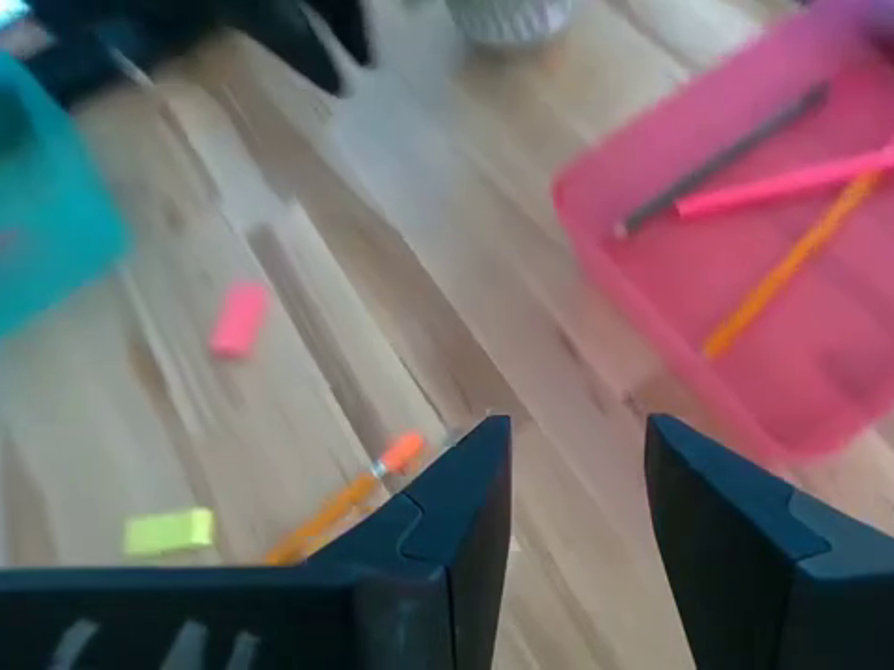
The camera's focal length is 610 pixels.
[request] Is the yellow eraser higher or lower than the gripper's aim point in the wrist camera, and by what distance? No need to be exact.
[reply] Down by 16 cm.
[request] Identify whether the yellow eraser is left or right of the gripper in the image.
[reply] Left.
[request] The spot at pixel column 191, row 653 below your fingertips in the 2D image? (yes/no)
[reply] Yes.
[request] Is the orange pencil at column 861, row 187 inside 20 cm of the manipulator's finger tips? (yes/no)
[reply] No.
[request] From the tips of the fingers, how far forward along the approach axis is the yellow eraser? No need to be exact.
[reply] About 18 cm.
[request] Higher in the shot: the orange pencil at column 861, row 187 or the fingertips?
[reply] The orange pencil at column 861, row 187.
